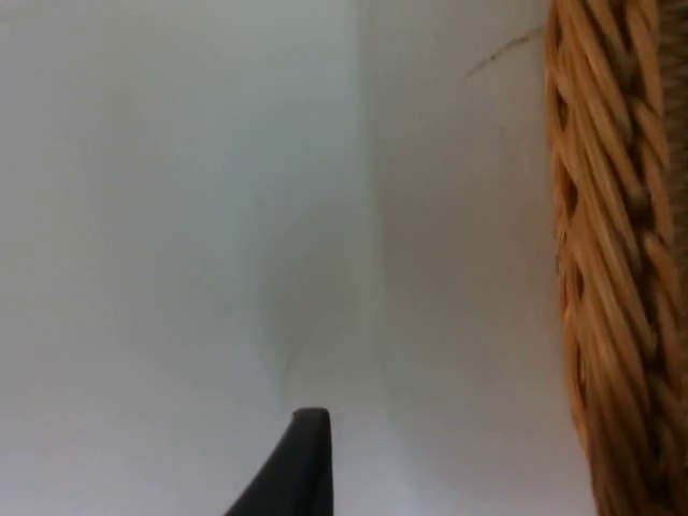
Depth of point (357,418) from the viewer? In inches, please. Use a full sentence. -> Measured from the camera, point (357,418) is 6.8 in away.
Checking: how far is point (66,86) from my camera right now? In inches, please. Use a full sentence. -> Point (66,86) is at a depth of 6.3 in.
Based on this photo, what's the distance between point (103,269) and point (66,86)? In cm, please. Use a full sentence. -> A straight line from point (103,269) to point (66,86) would be 4.5 cm long.
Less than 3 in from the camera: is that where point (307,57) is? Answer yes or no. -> no
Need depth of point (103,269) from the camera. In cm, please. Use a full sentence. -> The z-distance from the camera to point (103,269) is 16.1 cm.
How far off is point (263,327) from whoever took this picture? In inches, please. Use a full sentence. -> The range from the camera to point (263,327) is 6.5 in.
